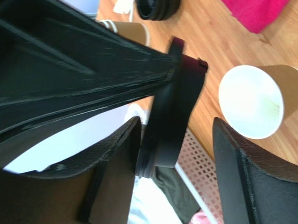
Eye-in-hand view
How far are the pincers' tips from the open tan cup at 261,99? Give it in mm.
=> Close to 207 mm.
